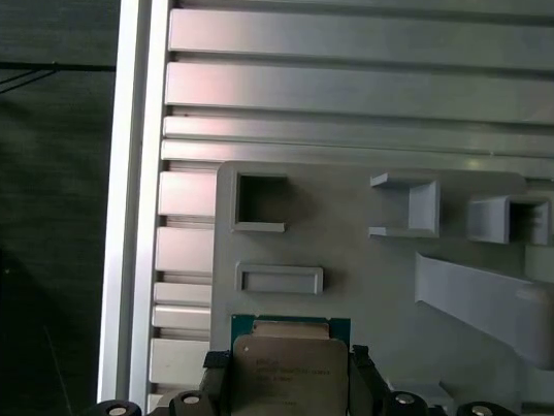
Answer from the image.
Input: How far back from the lens is the worktop located at (349,89)? Write numbers in words.
Output: Thirty centimetres.
Input: how far away is the point at (200,93) from the camera in this shot
Write numbers in words.
Output: Twenty-nine centimetres.
Input: The worktop located at (349,89) is how far from the point at (5,51)? Write numbers in words.
Output: One hundred twenty-seven centimetres.
Input: What's the distance from my viewpoint to the grey fixture located at (369,284)? Write numbers in words.
Output: Twenty-nine centimetres.
Input: Range to the cpu located at (282,388)? Write numbers in words.
Output: Fifteen centimetres.
Input: Depth of the point at (3,349) from the viewer? Write numbers in words.
Output: One hundred twelve centimetres.
Input: How far away does the point at (543,83) sit from the point where this was shot? Write numbers in words.
Output: Thirty centimetres.
Input: I want to know how far the point at (248,413) is from the camera. Write numbers in words.
Output: Fifteen centimetres.
